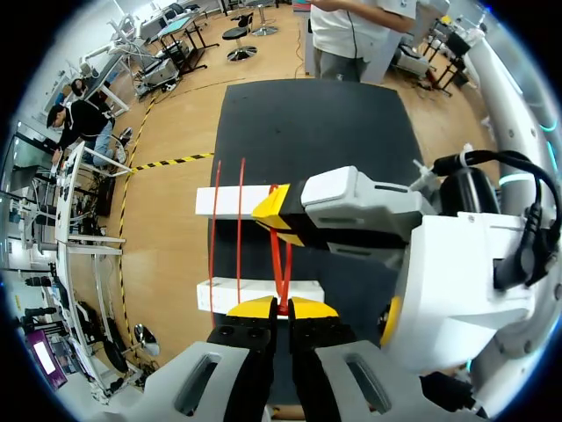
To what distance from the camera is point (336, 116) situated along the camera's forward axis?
0.52 meters

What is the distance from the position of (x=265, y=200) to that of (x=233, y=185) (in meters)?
0.40

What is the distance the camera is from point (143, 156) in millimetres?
1431

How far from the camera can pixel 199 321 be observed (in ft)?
3.88

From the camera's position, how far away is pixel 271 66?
1481 mm

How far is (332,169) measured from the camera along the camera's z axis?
501 mm

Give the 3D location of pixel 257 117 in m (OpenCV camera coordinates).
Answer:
(-0.089, -0.323, 0.536)

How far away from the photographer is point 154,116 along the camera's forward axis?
150.0 centimetres

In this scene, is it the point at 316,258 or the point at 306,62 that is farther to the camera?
the point at 306,62

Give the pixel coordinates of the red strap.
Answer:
(277,264)

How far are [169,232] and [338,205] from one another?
5.079 feet

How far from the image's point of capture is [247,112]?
0.54m

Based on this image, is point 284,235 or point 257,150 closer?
point 284,235

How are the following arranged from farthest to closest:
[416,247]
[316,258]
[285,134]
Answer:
[285,134]
[316,258]
[416,247]

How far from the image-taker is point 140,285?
1260 mm

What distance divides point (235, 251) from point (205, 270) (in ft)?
3.04

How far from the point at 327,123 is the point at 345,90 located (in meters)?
0.19

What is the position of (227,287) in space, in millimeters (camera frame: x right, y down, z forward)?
(-127, 154, 379)
